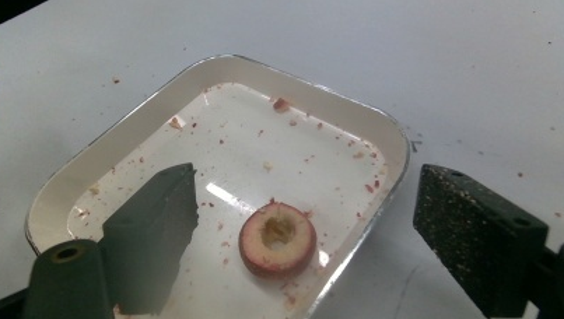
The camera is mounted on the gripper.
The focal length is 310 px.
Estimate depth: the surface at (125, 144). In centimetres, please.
Approximately 18.1 centimetres.
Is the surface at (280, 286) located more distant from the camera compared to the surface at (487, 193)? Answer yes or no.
Yes.
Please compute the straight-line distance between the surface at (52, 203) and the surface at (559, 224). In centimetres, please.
Approximately 23.4 centimetres.
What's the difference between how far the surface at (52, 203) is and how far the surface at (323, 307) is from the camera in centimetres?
Approximately 4.1 centimetres.
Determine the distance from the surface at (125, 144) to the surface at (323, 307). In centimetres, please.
Approximately 14.4 centimetres.
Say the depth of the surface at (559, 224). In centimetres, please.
Approximately 12.0 centimetres.
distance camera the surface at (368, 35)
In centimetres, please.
Approximately 21.3 centimetres.
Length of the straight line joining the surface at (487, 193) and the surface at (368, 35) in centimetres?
Approximately 16.9 centimetres.
